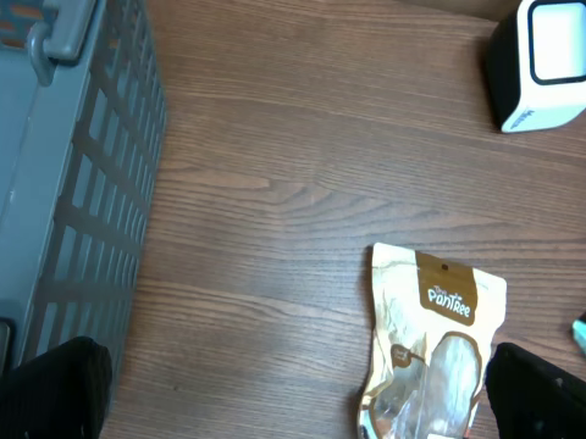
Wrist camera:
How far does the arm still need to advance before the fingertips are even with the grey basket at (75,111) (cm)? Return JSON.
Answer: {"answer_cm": 9.3}
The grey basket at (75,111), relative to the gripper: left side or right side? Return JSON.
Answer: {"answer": "left"}
